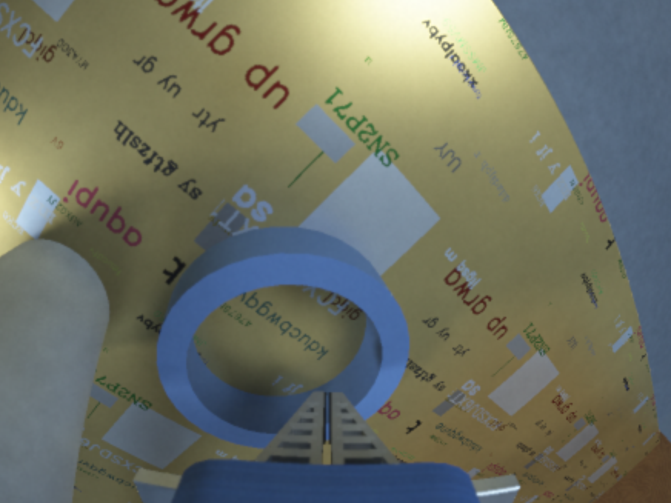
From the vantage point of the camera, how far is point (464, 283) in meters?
0.173

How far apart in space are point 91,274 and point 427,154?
138mm

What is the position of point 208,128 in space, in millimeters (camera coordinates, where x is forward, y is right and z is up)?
(124, -43, 42)

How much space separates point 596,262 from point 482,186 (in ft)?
0.331

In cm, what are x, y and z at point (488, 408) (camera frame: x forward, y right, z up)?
(22.1, 9.7, -10.0)

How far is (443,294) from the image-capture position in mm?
173

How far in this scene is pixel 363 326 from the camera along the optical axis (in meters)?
0.171

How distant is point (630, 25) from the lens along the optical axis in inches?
41.27

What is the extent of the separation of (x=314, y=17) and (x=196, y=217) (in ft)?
0.269

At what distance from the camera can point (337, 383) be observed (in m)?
0.176

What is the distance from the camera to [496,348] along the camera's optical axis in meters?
0.197

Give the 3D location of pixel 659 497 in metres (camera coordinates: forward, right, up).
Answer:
(0.349, 0.477, -0.363)

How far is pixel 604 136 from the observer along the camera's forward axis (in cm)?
122.9

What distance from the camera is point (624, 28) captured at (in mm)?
1051

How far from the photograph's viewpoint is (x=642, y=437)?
0.356 meters
